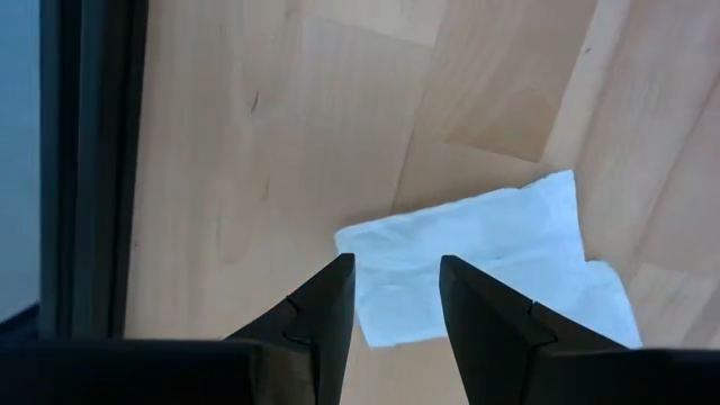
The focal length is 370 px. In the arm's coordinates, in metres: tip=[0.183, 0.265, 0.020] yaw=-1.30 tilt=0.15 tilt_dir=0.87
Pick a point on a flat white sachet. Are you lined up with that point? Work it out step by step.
Flat white sachet: pixel (484, 253)
Going straight down, the gripper lands at: (396, 239)
Offset right in the picture ≈ 0.033 m
Offset up in the picture ≈ -0.005 m
Picture right, in the arm's axes = (cos(yaw), sin(yaw)) = (cos(-1.30), sin(-1.30)) = (0.267, -0.964)
Picture up, in the arm's axes = (-sin(yaw), cos(yaw)) = (0.964, 0.267)
Move = offset right × picture right + offset up × picture up = 0.033 × (0.267, -0.964) + (-0.005) × (0.964, 0.267) = (0.004, -0.033) m
Goal = tip + move = (0.183, 0.265) + (0.004, -0.033) = (0.187, 0.232) m
Distance to move = √(0.004² + (-0.033)²) = 0.033 m
Lined up (within 0.02 m)? 0.033 ≥ 0.02, so no
